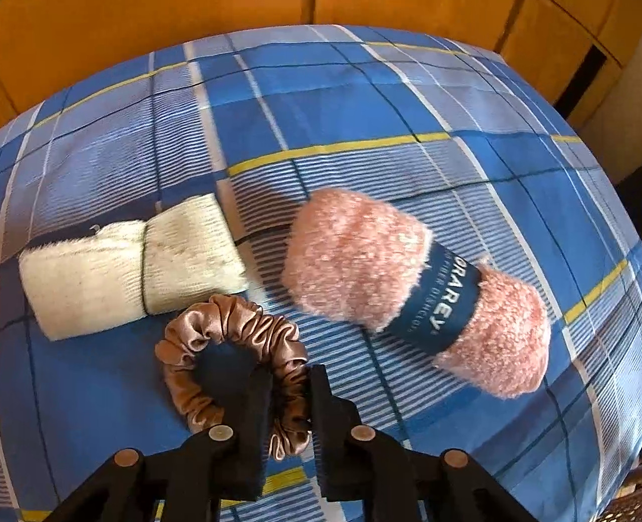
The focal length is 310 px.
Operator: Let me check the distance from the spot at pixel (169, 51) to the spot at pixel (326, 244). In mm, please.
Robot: approximately 288 mm
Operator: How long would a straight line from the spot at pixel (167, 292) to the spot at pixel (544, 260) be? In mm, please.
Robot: approximately 228 mm
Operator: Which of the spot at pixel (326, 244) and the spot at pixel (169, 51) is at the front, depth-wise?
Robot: the spot at pixel (326, 244)
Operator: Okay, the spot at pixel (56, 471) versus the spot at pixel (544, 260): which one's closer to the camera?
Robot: the spot at pixel (56, 471)
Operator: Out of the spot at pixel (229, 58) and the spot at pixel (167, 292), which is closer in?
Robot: the spot at pixel (167, 292)
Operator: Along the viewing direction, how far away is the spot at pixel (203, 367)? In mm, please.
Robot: approximately 117 mm
